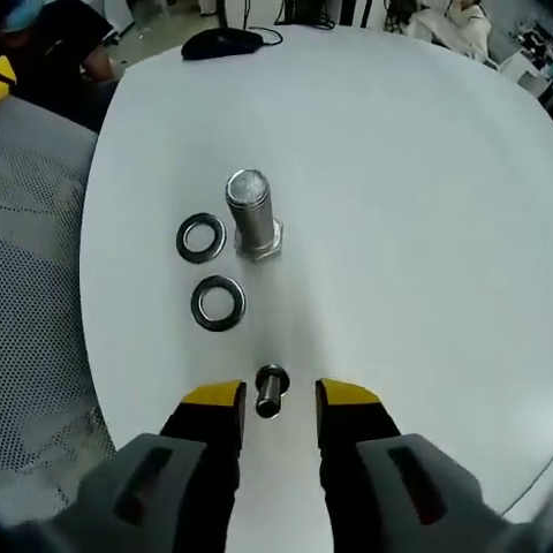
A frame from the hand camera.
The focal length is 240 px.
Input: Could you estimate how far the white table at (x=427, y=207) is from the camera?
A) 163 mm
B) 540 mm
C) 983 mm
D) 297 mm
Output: A
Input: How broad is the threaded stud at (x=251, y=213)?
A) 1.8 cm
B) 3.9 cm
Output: A
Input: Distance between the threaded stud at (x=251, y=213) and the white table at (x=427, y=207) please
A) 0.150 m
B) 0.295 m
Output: A
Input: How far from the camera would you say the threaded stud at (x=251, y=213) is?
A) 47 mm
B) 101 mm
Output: B
